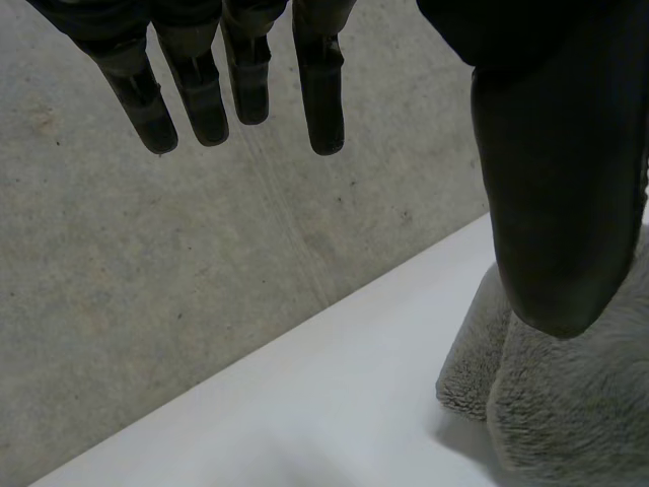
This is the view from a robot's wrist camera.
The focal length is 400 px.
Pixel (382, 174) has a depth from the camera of 0.728 m.
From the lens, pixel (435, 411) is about 0.397 m away.
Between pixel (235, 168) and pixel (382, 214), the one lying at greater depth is pixel (382, 214).
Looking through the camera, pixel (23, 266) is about 0.505 m away.
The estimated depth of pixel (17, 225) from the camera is 0.504 m.
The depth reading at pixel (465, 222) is 0.806 m.
